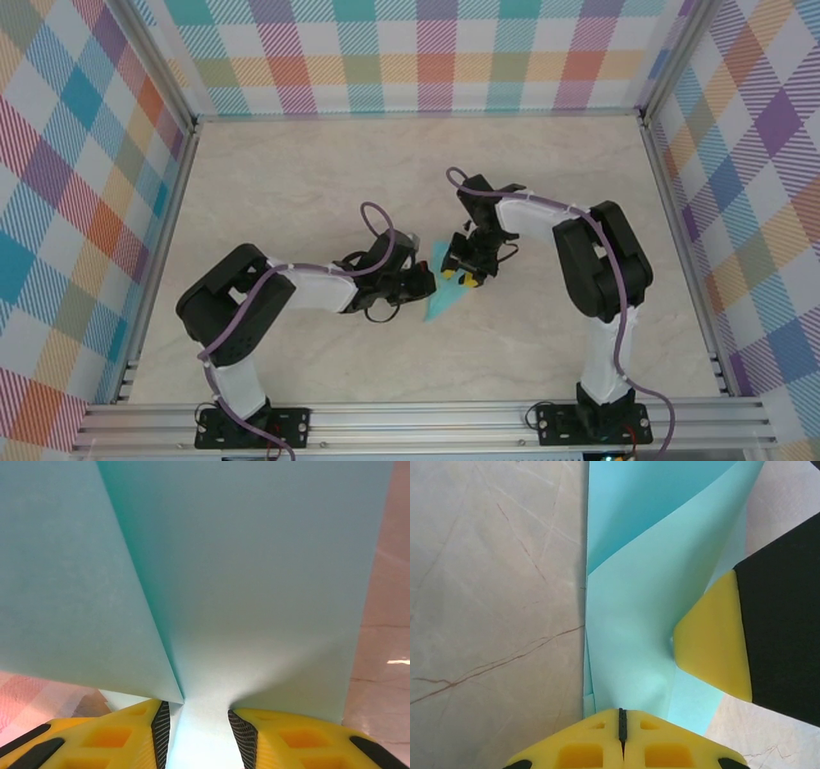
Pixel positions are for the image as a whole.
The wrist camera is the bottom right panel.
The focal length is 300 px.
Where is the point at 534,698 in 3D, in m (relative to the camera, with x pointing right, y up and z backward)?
(-0.022, -0.023, -0.083)

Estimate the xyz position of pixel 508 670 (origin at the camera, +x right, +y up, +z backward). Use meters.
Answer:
(-0.028, -0.015, -0.078)

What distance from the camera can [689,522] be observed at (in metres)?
0.117

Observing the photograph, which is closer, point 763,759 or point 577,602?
point 577,602

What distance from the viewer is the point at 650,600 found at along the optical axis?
0.105m

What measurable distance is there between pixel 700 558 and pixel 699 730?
0.253 feet

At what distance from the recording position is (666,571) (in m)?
0.109

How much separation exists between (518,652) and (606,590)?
0.033 m

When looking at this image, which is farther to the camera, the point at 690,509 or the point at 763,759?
the point at 763,759

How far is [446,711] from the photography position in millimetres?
70

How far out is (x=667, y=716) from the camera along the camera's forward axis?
11.8 cm

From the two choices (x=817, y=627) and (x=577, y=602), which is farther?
(x=577, y=602)

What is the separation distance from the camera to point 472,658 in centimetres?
7.3

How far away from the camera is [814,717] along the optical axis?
64 mm

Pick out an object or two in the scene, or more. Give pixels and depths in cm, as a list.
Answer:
- paper plane (640, 583): 10.3 cm

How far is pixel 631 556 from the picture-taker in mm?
100

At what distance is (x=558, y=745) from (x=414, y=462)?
0.070m
